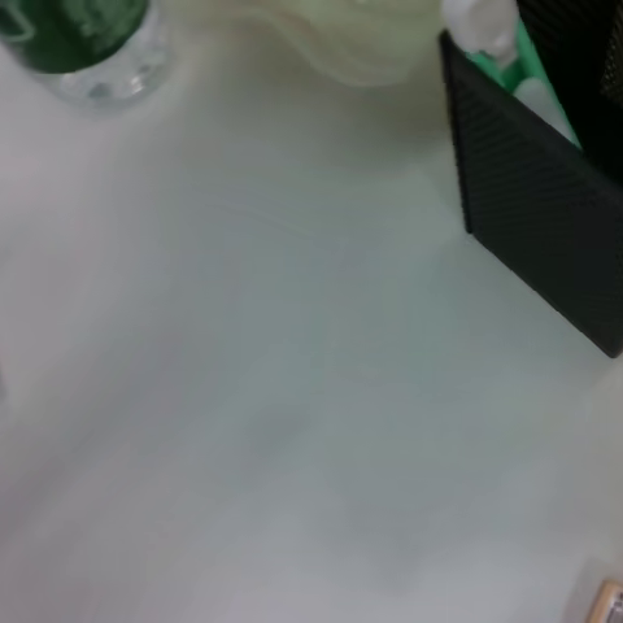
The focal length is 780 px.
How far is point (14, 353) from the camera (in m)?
0.29
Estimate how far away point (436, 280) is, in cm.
28.1
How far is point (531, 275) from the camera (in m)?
0.27
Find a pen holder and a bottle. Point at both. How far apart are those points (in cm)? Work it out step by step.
Pen holder: at (610, 226), depth ≈ 18.7 cm
Bottle: at (97, 51), depth ≈ 29.2 cm
Offset across the image ≈ 18.0 cm
Depth offset = 29.2 - 18.7 = 10.5 cm
Total distance = √(offset across the image² + depth offset²) = √(18.0² + 10.5²) = 20.8 cm
